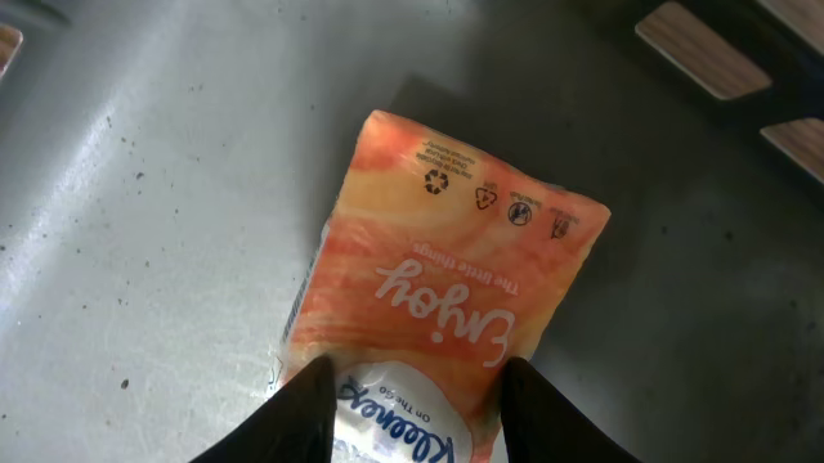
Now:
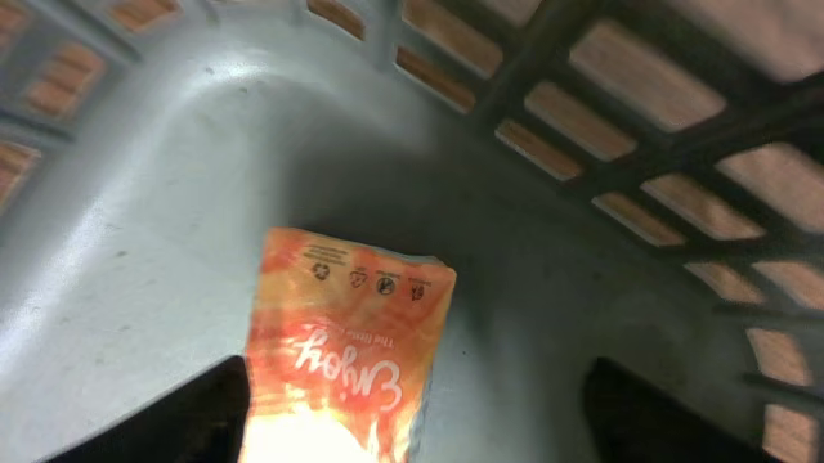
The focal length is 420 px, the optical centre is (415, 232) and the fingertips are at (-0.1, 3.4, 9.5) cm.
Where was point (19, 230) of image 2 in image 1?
[17, 141]
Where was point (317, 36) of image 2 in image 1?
out of view
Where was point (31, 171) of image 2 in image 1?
[14, 63]
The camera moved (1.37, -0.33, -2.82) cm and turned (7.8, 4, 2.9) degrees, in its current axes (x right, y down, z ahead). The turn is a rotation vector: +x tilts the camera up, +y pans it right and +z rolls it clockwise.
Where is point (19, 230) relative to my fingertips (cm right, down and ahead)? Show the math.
Match in image 1: (17, 141)
Lens distortion: small
With the camera's turn undone = (17, 141) rotated by (-7.8, -4, -2.9) degrees = (-38, 217)
Shift in x = -38 - 19 = -57 px
Pixels from centre = -38 - 415 = -453 px
Depth = (focal length * move right - pixels from centre * move ahead) / shift = (420 * 1.37 - (-453) * (-2.82)) / (-57) = (575.4 - 1277.46) / (-57) = -702.06 / (-57) = 12.3 cm
Right of the camera ≈ -11.8 cm
Down from the camera ≈ -0.1 cm
From the fingertips = (right, down, depth) - fingertips = (-11.8, -0.1, 12.3) - (-0.1, 3.4, 9.5) = (-11.7, -3.5, 2.8) cm
Would closing now pinch that exact spot? no
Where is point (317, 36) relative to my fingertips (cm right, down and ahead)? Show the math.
Match in image 1: out of view, so can't triangulate
Estimated depth ≈ 12.6 cm
Right of the camera = (x - centre x) * depth / focal length = (317 - 415) * 12.6 / 420 = -2.9 cm
Down from the camera = (y - centre y) * depth / focal length = (36 - 232) * 12.6 / 420 = -5.9 cm
From the fingertips = (right, down, depth) - fingertips = (-2.9, -5.9, 12.6) - (-0.1, 3.4, 9.5) = (-2.8, -9.3, 3.1) cm
Would closing now pinch that exact spot? no
